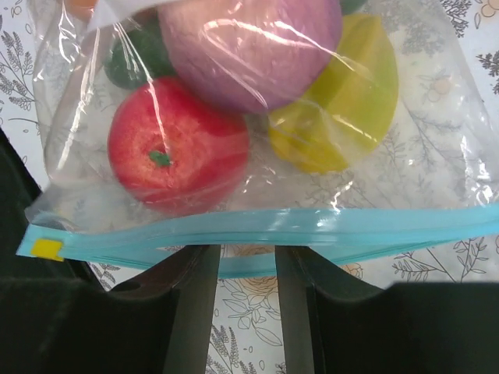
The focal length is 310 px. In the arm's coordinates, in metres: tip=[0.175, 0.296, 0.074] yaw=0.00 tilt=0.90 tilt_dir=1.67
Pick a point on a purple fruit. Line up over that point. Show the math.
Purple fruit: pixel (249, 39)
Going straight down, the gripper lands at: (246, 229)
Offset right in the image ≈ 0.003 m
Offset up in the image ≈ 0.083 m
Image right, in the arm's axes = (cos(yaw), sin(yaw)) = (cos(0.00), sin(0.00)) = (1.000, 0.000)
Image up, in the arm's axes = (-sin(yaw), cos(yaw)) = (0.000, 1.000)
Move = offset right * image right + offset up * image up = 0.003 * (1.000, 0.000) + 0.083 * (0.000, 1.000) = (0.003, 0.083) m
New position = tip + move = (0.175, 0.296) + (0.003, 0.083) = (0.178, 0.379) m
Distance to move = sqrt(0.003^2 + 0.083^2) = 0.083 m
Lined up before moving (within 0.02 m)? 0.083 >= 0.02, so no
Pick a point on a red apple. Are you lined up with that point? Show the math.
Red apple: pixel (175, 152)
Going straight down, the gripper lands at: (246, 229)
Offset right in the image ≈ -0.037 m
Offset up in the image ≈ 0.038 m
Image right, in the arm's axes = (cos(yaw), sin(yaw)) = (cos(0.00), sin(0.00)) = (1.000, 0.000)
Image up, in the arm's axes = (-sin(yaw), cos(yaw)) = (0.000, 1.000)
Move = offset right * image right + offset up * image up = -0.037 * (1.000, 0.000) + 0.038 * (0.000, 1.000) = (-0.037, 0.038) m
New position = tip + move = (0.175, 0.296) + (-0.037, 0.038) = (0.138, 0.334) m
Distance to move = sqrt((-0.037)^2 + 0.038^2) = 0.053 m
Lined up (within 0.02 m)? 0.053 >= 0.02, so no
